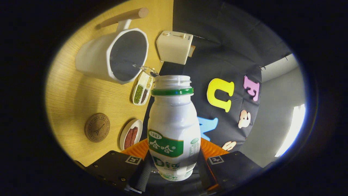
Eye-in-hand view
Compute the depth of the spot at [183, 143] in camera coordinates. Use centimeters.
Around 7.3 centimeters.
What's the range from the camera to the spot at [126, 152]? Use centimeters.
7.8 centimeters or so.
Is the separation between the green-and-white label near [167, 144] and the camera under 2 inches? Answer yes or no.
no
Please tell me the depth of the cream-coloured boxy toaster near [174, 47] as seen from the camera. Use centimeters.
Roughly 33.4 centimeters from the viewpoint.
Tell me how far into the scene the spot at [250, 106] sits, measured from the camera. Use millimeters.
840 millimeters.
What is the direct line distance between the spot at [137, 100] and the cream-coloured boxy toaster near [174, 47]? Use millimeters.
Best guess: 325 millimeters.
